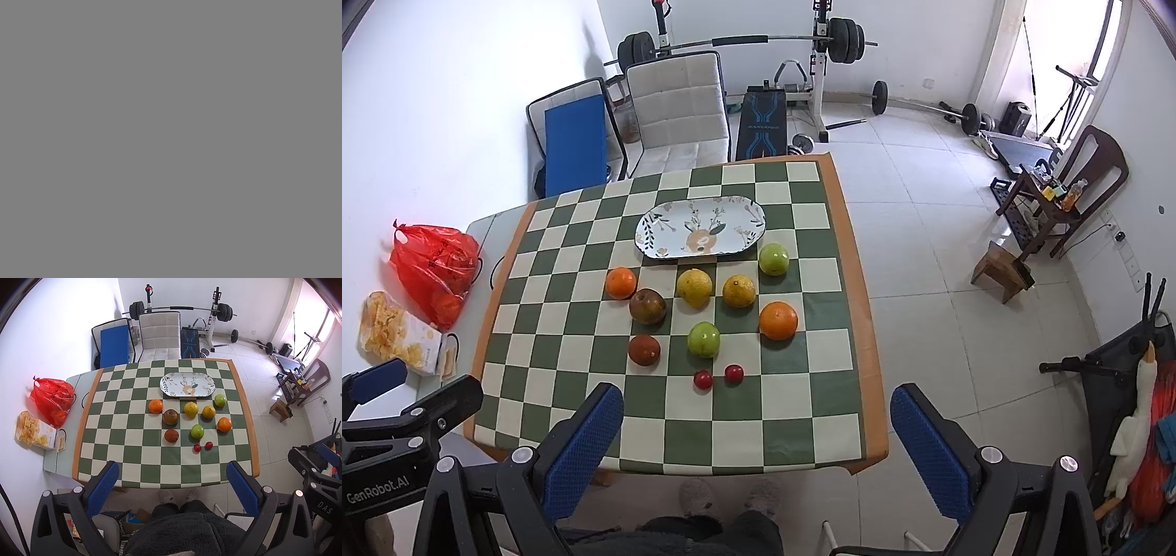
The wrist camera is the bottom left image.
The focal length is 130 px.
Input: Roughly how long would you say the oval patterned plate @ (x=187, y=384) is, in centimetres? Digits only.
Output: 27.6
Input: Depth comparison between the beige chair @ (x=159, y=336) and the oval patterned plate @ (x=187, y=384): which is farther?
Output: beige chair
